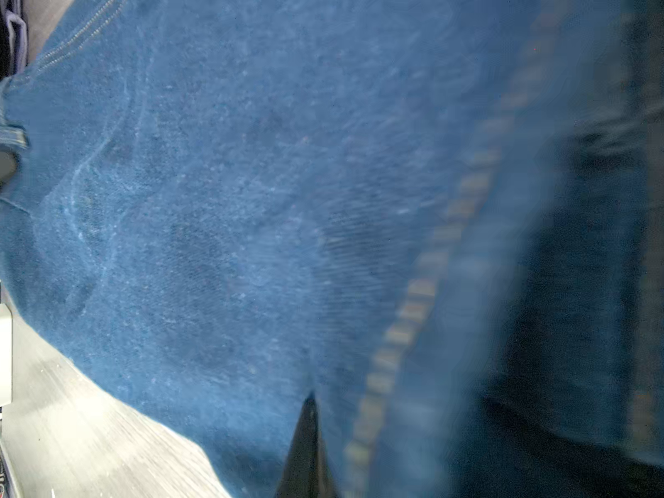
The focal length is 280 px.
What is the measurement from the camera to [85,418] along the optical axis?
0.249 meters

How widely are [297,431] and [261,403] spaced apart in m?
0.028

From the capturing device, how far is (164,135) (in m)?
0.120

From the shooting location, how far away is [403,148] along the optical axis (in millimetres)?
70

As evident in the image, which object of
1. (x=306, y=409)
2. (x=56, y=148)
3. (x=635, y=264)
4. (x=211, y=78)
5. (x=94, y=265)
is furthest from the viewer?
(x=56, y=148)

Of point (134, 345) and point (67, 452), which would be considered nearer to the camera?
point (134, 345)

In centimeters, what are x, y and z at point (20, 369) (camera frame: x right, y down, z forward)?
(-46.7, 16.9, 40.9)

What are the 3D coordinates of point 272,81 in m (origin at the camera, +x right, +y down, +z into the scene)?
(-0.019, -0.051, 0.090)

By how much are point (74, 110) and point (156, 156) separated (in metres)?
0.111

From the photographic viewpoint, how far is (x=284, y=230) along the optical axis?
0.090 metres

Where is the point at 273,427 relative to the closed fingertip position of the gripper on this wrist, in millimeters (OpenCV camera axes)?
(-20, 8, 3)

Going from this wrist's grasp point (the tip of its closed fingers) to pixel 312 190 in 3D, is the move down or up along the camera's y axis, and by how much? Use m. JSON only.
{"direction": "up", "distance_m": 0.068}

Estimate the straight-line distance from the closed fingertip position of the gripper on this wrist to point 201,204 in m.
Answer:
0.083

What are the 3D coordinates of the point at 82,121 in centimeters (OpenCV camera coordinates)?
(-15.4, -7.3, 17.0)

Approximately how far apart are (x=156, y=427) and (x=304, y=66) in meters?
0.205

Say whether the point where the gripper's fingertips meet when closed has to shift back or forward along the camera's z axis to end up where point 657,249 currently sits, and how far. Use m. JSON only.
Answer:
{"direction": "back", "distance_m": 0.037}

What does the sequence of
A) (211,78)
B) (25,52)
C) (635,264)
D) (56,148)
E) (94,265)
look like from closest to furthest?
(635,264)
(211,78)
(94,265)
(56,148)
(25,52)

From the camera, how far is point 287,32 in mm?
88

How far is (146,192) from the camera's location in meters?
0.125

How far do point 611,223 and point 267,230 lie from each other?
8.8 centimetres

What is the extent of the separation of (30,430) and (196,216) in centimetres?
52.2

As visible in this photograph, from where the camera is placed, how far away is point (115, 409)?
20.8cm

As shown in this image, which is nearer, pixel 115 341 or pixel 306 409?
pixel 306 409

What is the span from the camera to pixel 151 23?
13.0 cm

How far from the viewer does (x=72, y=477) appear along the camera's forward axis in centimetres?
27.5

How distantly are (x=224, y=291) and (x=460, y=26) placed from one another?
3.92 inches

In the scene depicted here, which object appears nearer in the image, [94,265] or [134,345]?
[134,345]
